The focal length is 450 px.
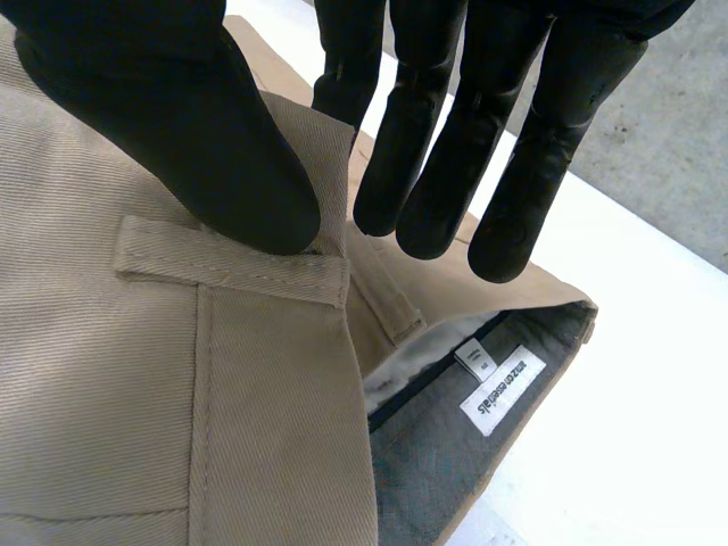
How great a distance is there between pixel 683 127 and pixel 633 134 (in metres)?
0.05

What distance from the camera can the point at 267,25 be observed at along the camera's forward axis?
1.913 ft

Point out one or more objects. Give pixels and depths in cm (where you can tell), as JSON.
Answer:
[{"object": "small label", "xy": [469, 361], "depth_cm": 22.5}, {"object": "waistband", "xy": [284, 398]}, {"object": "white label", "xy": [499, 391], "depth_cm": 21.6}]

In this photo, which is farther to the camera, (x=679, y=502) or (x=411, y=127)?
(x=679, y=502)

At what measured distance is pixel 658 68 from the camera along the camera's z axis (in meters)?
0.53

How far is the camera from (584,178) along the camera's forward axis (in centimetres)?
61.0

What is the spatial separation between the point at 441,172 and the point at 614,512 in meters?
0.17

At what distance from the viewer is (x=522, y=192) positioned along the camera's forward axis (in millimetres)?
116

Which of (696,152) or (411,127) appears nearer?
(411,127)

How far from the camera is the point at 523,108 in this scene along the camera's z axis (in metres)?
0.63

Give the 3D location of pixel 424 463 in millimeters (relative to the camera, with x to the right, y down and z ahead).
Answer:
(25, 76, 174)

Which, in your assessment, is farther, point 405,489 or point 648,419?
point 648,419

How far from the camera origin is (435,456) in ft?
0.58

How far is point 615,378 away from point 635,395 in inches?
0.52

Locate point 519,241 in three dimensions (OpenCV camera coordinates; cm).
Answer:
(4.1, -0.7, 11.5)

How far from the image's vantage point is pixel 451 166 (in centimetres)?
12.6

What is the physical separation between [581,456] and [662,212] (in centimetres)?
49.0

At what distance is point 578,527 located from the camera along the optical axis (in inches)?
6.89
